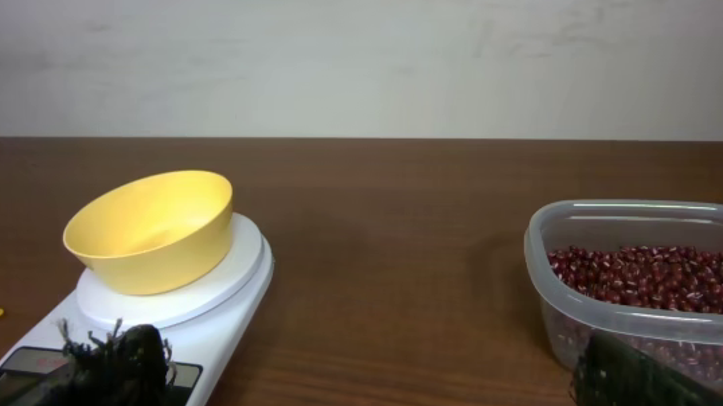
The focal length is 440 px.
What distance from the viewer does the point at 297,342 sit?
1.055 ft

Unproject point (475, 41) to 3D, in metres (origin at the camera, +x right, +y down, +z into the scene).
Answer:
(0.143, -0.204, 0.538)

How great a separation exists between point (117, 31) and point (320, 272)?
50.2cm

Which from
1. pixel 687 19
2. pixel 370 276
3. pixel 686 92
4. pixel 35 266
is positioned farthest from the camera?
pixel 686 92

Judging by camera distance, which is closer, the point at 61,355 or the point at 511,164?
the point at 61,355

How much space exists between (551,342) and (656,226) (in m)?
0.12

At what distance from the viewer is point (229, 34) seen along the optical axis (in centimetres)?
59.9

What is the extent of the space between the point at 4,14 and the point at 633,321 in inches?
33.99

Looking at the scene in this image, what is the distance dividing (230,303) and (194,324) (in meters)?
0.03

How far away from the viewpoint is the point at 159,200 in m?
0.38

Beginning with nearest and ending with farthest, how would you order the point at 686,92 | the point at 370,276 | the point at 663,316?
the point at 663,316 < the point at 370,276 < the point at 686,92

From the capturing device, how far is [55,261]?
17.16 inches

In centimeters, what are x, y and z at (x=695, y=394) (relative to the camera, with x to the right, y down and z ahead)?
(5.0, 2.9, 6.4)

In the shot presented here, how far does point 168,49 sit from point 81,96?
18.9cm

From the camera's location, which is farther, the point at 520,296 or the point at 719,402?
the point at 520,296

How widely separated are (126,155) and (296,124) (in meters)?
0.26

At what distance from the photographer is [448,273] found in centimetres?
37.0

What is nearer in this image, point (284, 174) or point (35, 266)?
point (35, 266)

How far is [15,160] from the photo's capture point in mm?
672

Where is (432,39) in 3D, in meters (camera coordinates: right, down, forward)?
(0.090, -0.208, 0.548)

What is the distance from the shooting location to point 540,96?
1.826ft

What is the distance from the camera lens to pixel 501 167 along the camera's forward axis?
52.6cm

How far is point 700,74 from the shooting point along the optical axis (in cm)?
50.5
